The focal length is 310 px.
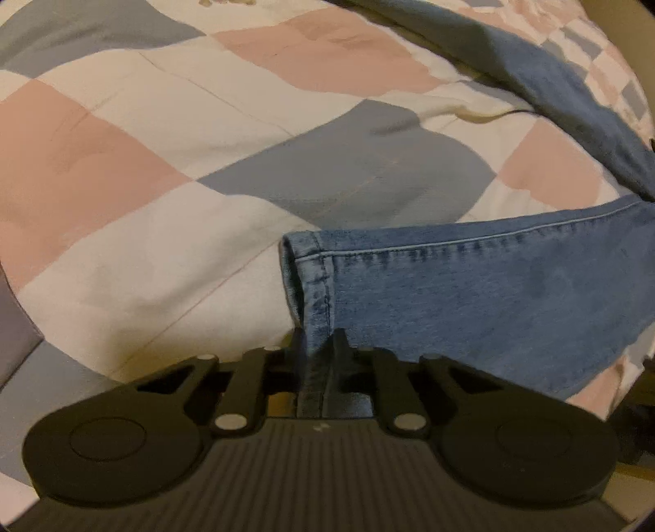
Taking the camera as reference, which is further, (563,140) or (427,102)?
(563,140)

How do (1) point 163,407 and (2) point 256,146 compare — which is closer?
(1) point 163,407

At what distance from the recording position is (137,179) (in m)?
0.129

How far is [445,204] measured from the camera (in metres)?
0.202

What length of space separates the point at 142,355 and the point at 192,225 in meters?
0.070

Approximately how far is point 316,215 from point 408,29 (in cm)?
25.8

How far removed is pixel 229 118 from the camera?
0.161m

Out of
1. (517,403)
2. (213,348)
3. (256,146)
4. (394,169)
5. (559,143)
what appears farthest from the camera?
(559,143)

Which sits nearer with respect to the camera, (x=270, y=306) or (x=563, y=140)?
(x=270, y=306)

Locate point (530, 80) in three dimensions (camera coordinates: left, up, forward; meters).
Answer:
(-0.275, 0.238, 0.279)

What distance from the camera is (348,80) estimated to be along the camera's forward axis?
0.211m

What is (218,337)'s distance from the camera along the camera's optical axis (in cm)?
14.3

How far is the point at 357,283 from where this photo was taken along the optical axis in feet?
0.499

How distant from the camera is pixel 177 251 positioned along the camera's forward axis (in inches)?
5.41

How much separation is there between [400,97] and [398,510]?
258mm

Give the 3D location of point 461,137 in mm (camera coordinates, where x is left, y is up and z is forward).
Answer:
(-119, 105, 227)

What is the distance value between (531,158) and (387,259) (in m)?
0.235

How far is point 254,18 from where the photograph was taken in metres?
0.194

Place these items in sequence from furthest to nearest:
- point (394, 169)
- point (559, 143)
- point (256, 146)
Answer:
point (559, 143) > point (394, 169) > point (256, 146)

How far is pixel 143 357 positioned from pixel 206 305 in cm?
4.3

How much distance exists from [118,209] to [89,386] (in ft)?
0.305

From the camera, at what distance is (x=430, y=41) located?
0.845 feet

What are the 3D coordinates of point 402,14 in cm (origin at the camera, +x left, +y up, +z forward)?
(-8.5, 26.5, 24.0)
